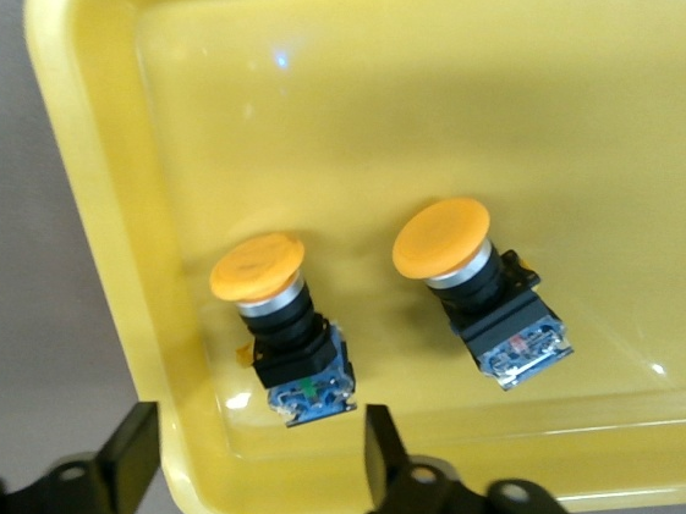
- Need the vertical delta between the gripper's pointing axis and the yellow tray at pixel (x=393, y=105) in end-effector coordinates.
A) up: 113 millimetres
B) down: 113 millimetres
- A
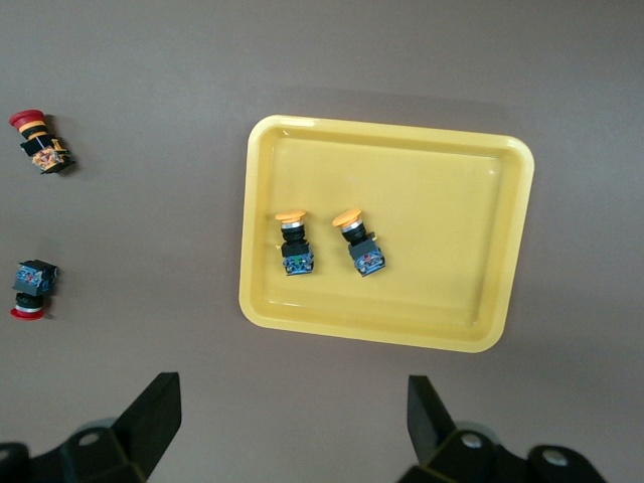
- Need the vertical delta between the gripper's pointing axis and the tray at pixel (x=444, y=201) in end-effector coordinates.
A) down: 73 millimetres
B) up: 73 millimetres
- B
